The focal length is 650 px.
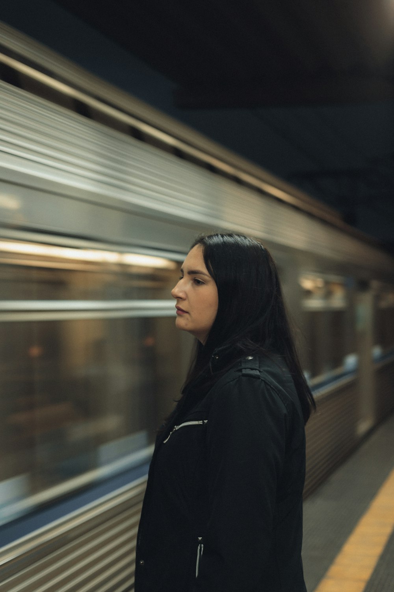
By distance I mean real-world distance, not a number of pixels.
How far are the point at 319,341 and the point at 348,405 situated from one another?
125 centimetres

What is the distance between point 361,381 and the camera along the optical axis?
8047mm

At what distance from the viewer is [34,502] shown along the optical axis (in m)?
2.30

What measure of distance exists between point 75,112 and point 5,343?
1.03 meters

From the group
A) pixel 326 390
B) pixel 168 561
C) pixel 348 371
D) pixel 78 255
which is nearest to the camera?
pixel 168 561

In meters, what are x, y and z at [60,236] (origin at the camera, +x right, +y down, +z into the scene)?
(-0.52, -0.23, 2.47)

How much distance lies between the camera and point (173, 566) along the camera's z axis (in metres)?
1.42

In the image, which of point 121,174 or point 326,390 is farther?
point 326,390

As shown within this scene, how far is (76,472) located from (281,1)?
439cm

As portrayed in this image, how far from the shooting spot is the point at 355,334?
7500 millimetres

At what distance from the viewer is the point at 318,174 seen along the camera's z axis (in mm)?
16609

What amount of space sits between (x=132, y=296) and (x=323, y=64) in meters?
4.78

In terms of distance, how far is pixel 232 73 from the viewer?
7078 millimetres

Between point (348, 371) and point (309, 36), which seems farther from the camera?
point (348, 371)

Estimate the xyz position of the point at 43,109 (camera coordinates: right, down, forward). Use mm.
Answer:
(-569, -691, 2395)

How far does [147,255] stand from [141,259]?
6 cm

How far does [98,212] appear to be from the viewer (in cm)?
267

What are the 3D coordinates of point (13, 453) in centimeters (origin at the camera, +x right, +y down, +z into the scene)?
(-63, 54, 222)

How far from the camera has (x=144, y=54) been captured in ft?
21.3

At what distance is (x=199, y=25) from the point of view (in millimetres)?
5910

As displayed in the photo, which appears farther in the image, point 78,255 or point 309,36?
point 309,36

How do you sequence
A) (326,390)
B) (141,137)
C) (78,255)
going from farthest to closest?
(326,390), (141,137), (78,255)

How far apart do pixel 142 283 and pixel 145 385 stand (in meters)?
0.49
